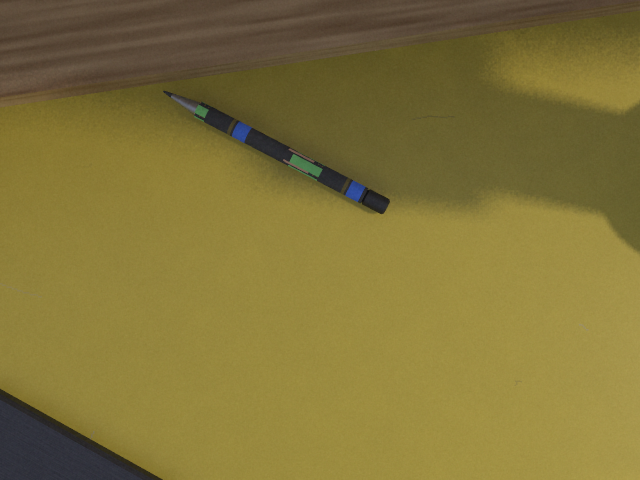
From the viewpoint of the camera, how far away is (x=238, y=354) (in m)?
0.429

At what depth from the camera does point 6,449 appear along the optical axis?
0.413m

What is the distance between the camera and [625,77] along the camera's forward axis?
17.31 inches

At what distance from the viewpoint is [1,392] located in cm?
42.0

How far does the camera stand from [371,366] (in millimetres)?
429

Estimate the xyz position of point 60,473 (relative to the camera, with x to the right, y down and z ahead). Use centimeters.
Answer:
(-12.5, 11.2, 41.3)

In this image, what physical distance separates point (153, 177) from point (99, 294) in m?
0.065

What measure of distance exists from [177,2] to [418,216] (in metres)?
0.160

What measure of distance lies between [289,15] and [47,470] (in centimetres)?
25.0

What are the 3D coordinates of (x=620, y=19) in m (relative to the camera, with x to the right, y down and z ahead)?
(0.154, -0.113, 0.442)

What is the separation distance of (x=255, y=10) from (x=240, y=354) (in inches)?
6.71

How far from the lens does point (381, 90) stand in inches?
17.27

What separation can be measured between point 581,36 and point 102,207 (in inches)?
10.21

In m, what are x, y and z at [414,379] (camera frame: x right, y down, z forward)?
(0.047, 0.070, 0.429)

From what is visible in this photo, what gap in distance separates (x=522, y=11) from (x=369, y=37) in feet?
0.252

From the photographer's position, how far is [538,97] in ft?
1.440

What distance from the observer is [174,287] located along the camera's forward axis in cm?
43.1

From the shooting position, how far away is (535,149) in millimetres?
437
